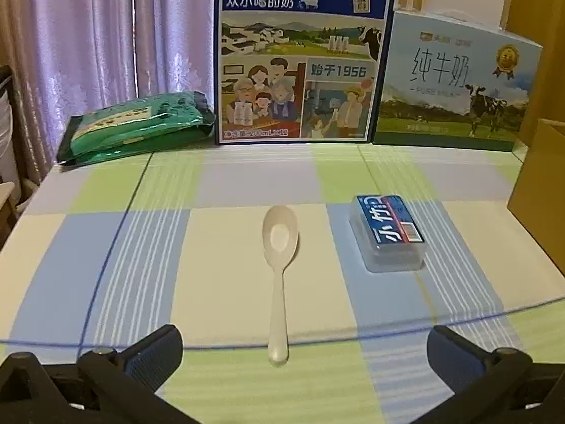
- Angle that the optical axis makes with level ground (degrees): 37
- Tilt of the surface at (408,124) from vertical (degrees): 2
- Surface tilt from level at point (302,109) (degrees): 88
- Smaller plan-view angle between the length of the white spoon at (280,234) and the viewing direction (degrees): 5
